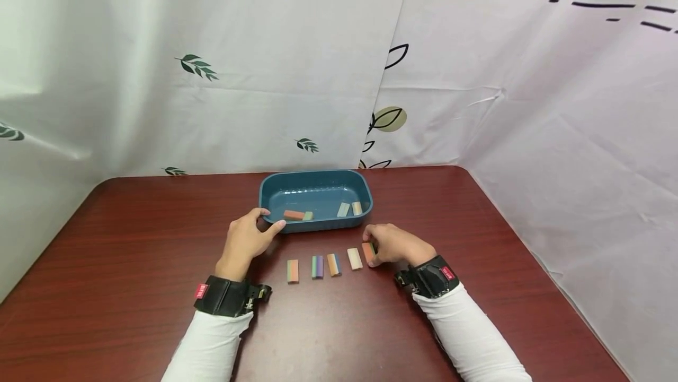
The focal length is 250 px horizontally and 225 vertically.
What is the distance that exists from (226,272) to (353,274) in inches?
9.14

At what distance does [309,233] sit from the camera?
1.811 feet

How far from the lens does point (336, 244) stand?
1.736ft

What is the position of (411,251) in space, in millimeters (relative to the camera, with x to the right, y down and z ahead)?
(119, 107, 398)

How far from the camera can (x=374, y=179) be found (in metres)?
0.72

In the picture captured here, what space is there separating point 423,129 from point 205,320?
615mm

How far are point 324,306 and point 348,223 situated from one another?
183mm

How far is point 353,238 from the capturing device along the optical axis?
54.6 centimetres

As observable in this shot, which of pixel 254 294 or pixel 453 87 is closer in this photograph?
pixel 254 294

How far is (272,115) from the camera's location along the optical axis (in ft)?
1.78

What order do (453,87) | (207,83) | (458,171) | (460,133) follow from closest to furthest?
(207,83)
(453,87)
(460,133)
(458,171)

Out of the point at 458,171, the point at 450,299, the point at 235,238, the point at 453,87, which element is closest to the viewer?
the point at 450,299

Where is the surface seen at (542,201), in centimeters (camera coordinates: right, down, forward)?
(40.6, 2.3, 48.9)

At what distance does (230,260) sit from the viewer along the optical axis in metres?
0.38

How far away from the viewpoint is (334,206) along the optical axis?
58.6cm

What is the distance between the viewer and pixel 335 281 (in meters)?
0.47

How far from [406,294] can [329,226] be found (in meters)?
0.21

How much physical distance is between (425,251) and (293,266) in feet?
0.80

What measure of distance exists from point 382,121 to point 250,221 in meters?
0.40

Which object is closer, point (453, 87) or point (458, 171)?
point (453, 87)

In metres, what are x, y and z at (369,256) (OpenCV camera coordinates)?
(0.062, 0.145, 0.495)

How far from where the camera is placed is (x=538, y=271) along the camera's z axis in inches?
20.02

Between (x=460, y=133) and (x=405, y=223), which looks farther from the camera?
(x=460, y=133)
